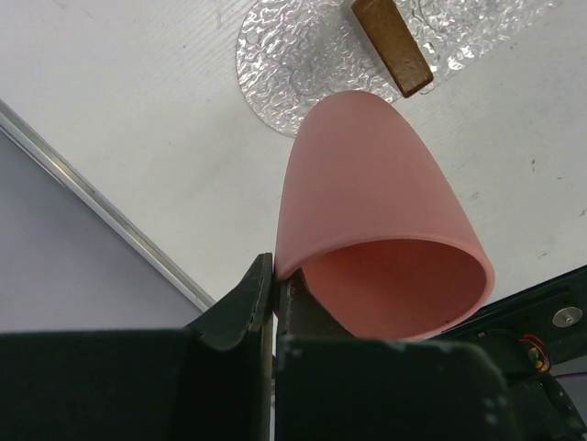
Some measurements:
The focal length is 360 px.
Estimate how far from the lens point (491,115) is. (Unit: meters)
0.287
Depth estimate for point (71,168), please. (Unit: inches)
12.9
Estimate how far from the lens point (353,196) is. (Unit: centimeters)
11.4
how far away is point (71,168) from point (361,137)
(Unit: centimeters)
29.7
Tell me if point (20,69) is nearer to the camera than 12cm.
No.
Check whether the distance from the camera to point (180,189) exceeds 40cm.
No.
